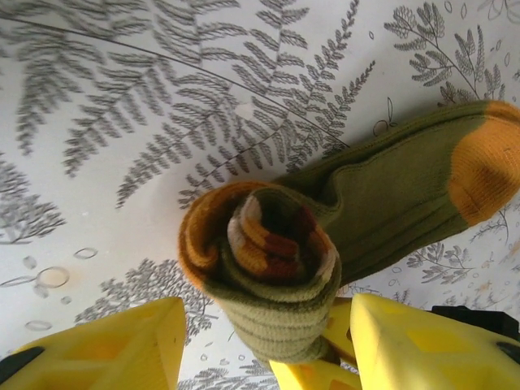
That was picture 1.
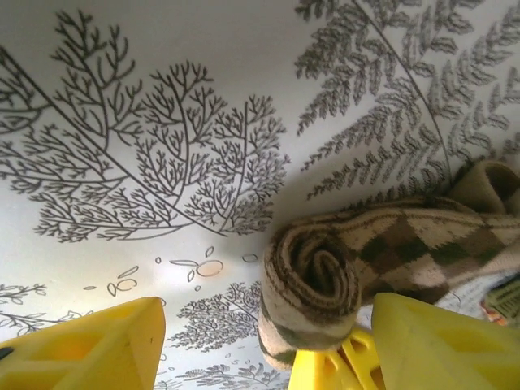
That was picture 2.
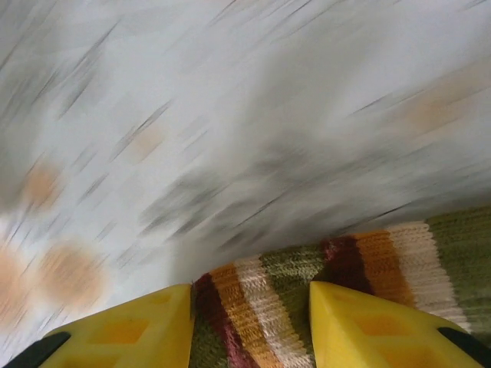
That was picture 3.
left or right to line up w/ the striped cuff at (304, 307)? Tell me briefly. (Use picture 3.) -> The answer is right.
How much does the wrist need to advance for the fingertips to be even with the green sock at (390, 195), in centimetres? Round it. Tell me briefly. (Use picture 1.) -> 7 centimetres from the fingertips.
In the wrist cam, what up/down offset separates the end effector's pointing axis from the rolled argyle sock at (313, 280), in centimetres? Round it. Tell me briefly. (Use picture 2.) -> About 1 centimetre up.
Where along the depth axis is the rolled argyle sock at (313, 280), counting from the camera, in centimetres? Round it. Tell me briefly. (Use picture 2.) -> Looks like 9 centimetres.
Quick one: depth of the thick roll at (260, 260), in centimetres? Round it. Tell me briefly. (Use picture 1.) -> Its depth is about 9 centimetres.
